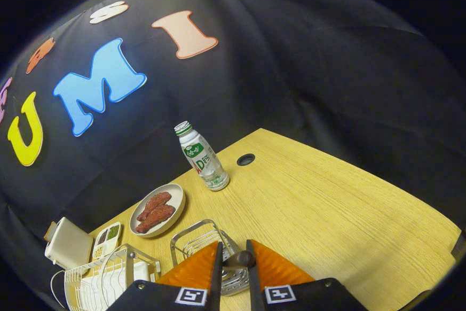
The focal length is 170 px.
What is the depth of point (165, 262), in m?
0.284
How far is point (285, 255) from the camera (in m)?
0.210
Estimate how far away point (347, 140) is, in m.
0.547
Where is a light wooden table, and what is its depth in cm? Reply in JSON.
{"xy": [337, 215], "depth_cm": 22.3}
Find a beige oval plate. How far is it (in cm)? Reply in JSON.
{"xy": [174, 193], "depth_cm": 48.1}
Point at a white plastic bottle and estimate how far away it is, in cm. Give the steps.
Location: (203, 156)
Edges: (190, 163), (212, 148)
Size in the image = sqrt((212 - 190)**2 + (163 - 148)**2) = 27 px
Real size ~ 5.9 cm
Depth = focal length * real size / size in the image = 170 * 5.9 / 27 = 37.1 cm
